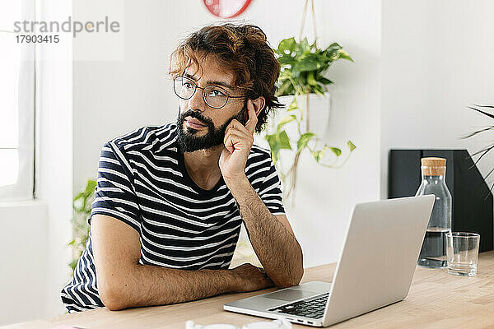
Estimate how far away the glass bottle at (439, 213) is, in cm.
302.2
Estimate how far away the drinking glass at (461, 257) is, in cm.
289.8
